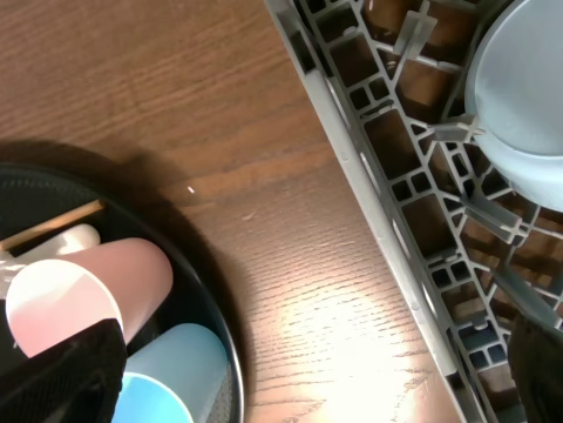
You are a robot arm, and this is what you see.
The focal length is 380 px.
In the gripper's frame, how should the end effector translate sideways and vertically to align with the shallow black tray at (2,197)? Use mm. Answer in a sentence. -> It's 256 mm left and 48 mm down in the gripper's frame.
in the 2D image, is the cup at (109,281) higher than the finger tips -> Yes.
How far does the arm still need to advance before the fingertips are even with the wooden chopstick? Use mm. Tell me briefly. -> Approx. 191 mm.
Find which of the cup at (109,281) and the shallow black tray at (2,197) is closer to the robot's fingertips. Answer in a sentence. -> Pretty sure it's the cup.
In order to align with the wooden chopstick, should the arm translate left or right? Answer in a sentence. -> It's left for the wooden chopstick.
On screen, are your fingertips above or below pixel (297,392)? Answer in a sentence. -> The fingertips appear above pixel (297,392) in the 2D image.
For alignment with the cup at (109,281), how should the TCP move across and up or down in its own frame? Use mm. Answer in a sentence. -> The alignment correction needed for the cup at (109,281) in the gripper frame is 121 mm left and 59 mm down.
